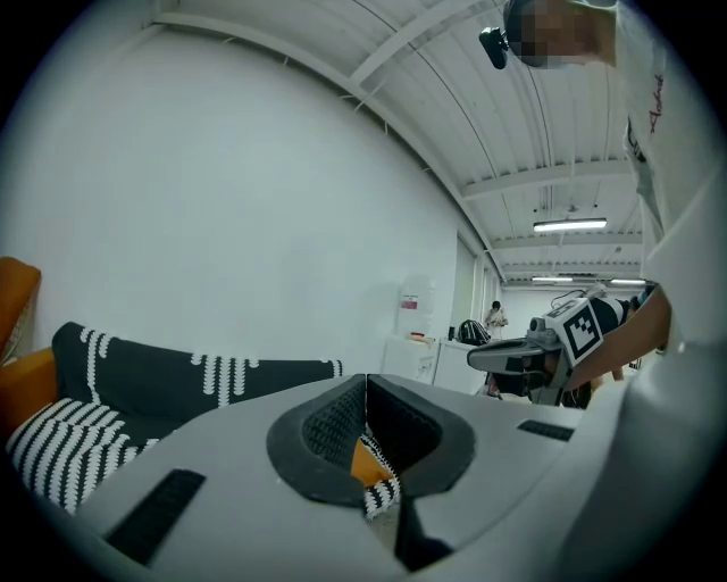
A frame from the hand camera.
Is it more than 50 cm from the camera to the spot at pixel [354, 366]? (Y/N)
Y
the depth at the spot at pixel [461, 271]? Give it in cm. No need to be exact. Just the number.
286
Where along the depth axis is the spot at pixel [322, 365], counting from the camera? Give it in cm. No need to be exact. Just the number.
92
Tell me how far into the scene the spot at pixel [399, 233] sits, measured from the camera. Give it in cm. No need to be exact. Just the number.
143
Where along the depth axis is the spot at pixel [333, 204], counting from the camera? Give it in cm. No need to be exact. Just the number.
102
